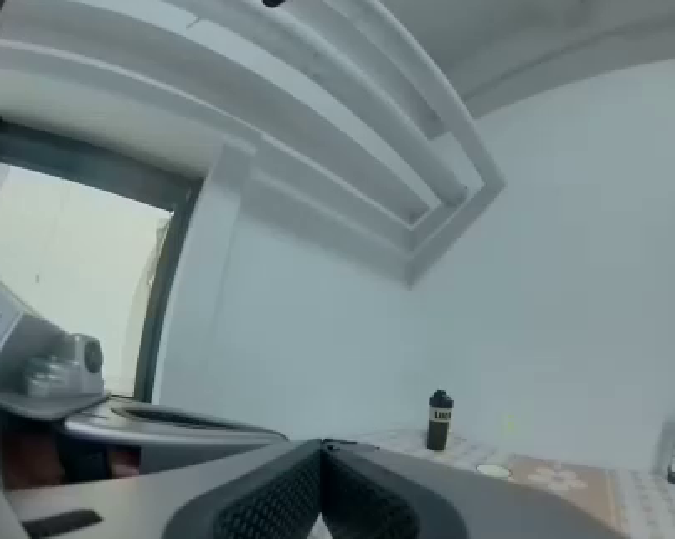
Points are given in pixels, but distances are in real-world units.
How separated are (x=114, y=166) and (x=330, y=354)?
3.485 feet

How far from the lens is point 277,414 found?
721 mm

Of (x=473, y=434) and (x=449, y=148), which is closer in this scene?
(x=473, y=434)

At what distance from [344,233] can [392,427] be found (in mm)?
905

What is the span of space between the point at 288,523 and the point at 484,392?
1.092m

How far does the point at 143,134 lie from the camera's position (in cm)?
66.7

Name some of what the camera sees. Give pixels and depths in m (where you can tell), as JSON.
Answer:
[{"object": "cup", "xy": [498, 471]}, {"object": "black bottle", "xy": [439, 419], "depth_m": 0.763}]

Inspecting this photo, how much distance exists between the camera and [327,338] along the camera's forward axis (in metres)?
0.921

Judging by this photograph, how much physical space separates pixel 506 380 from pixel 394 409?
53.0 cm

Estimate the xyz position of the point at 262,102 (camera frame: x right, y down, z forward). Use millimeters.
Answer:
(-276, -650, 886)

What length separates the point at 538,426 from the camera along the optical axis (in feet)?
2.196

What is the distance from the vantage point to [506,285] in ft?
3.159

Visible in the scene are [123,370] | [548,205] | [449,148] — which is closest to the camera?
[123,370]

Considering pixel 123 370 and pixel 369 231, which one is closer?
pixel 123 370

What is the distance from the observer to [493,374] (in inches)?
34.48

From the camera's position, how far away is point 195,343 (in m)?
0.578

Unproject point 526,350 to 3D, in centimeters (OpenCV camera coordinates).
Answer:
(73.1, 28.3, 81.4)

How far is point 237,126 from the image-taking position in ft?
2.554
